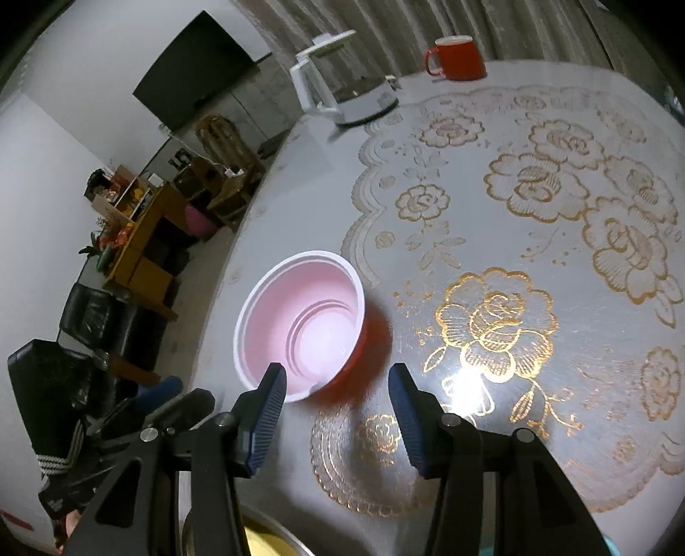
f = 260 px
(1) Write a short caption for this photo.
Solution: A gripper reaches toward a pink bowl on a table with a floral cover.
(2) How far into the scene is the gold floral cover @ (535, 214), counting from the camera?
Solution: 0.18 m
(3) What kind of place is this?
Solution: A furnished indoor room
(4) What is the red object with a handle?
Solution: It is a red mug.
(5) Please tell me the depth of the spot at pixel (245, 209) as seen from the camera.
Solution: 1.87 m
